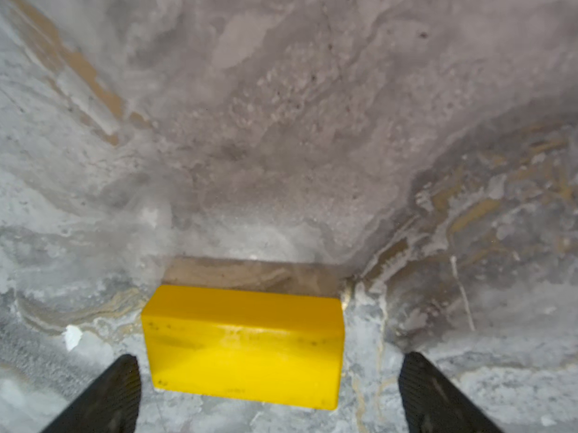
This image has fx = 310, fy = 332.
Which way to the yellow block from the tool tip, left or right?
left
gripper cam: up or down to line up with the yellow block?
up
